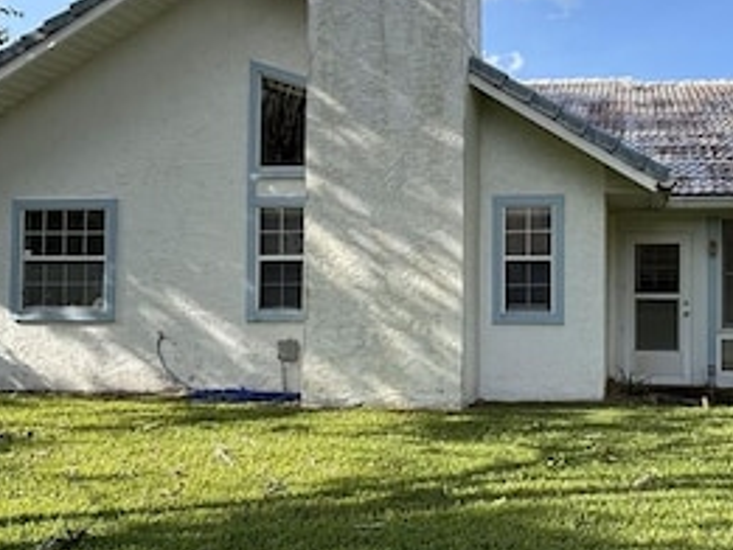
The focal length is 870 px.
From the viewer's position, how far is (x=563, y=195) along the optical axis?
1016 cm

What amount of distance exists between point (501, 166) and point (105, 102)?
5032 mm

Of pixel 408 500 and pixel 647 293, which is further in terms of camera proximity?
pixel 647 293

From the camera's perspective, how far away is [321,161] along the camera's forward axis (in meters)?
9.98

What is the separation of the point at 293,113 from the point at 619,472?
6940 mm

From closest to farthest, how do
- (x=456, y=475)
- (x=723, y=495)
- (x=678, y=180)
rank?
(x=723, y=495), (x=456, y=475), (x=678, y=180)

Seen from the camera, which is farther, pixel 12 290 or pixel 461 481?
pixel 12 290

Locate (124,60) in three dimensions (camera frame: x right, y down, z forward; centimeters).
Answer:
(-282, -266, 1179)

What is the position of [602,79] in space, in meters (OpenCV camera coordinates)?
(4.89, -4.01, 17.29)

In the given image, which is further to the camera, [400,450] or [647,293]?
[647,293]

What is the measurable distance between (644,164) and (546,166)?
1254 millimetres

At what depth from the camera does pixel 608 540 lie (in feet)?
14.2

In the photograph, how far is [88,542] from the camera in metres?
4.80

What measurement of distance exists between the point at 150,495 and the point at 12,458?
191cm

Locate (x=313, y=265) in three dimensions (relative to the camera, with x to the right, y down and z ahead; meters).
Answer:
(-0.48, -0.11, 9.96)

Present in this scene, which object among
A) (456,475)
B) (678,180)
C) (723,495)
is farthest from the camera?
(678,180)

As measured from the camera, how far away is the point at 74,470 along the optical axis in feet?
22.1

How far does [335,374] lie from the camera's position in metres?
9.90

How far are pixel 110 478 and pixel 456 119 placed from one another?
5151mm

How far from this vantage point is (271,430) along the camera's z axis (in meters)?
8.35

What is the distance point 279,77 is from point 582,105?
676cm

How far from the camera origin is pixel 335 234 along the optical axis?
990 cm

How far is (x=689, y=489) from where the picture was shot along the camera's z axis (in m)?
5.33
